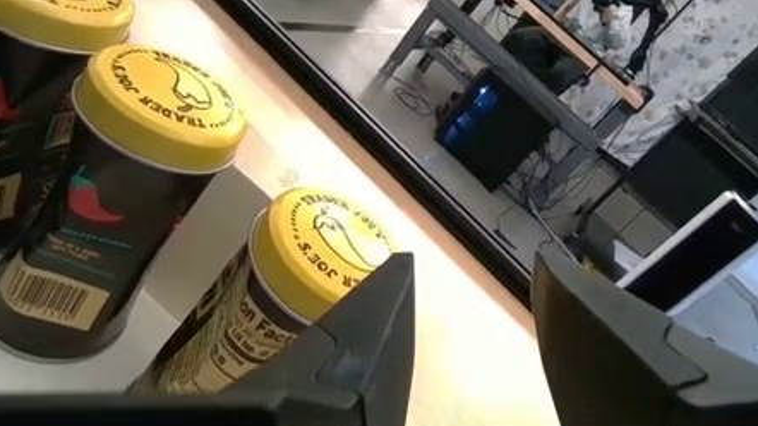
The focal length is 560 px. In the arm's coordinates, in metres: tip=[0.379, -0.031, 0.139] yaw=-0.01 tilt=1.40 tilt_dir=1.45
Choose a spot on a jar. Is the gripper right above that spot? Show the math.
Jar: pixel (162, 124)
Spot straight below the gripper: below the image
Error right in the image ≈ -0.075 m
Error up in the image ≈ 0.059 m
Image right, in the arm's axes = (cos(yaw), sin(yaw)) = (cos(-0.01), sin(-0.01)) = (1.000, -0.010)
Image up, in the arm's axes = (-sin(yaw), cos(yaw)) = (0.010, 1.000)
Move = error right × image right + error up × image up = -0.075 × (1.000, -0.010) + 0.059 × (0.010, 1.000) = (-0.074, 0.060) m
New position = tip + move = (0.379, -0.031) + (-0.074, 0.060) = (0.305, 0.029) m
Length of the move = √((-0.074)² + 0.060²) = 0.095 m
Lined up (within 0.02 m)? 0.095 ≥ 0.02, so no
